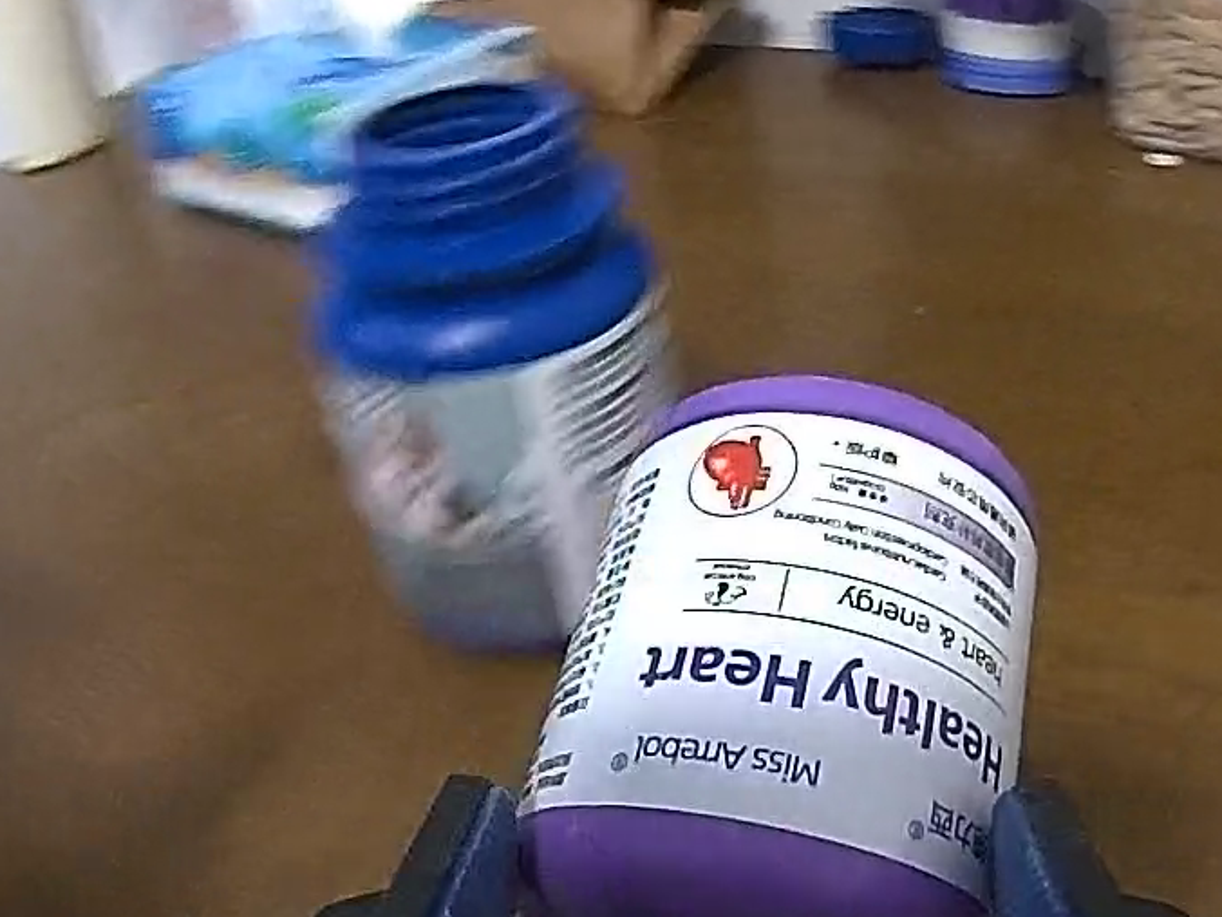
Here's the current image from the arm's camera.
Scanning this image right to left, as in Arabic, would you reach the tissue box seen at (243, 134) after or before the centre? after
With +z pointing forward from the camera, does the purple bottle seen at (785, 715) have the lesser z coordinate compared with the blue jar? yes
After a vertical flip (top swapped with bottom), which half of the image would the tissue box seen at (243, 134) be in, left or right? left
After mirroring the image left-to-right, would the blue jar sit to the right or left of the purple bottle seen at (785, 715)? right
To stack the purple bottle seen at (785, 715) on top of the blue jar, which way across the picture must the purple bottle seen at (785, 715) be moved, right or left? left
